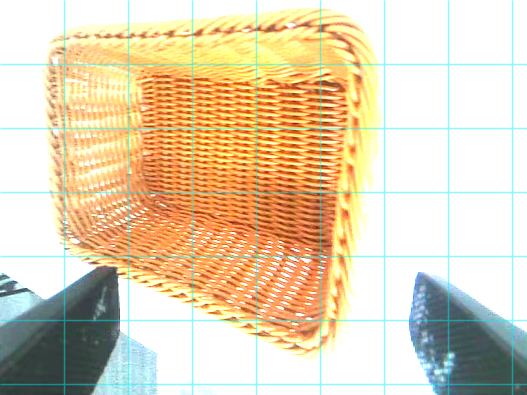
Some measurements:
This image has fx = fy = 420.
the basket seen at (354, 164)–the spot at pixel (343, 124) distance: 0.09 meters
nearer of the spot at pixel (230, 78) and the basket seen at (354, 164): the basket seen at (354, 164)
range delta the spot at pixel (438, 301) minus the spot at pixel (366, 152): -0.09 meters
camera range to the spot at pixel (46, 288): 0.57 meters
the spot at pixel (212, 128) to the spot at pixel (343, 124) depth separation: 0.06 meters
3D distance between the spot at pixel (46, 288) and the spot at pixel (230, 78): 0.44 meters
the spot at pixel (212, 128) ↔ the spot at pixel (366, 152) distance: 0.18 meters
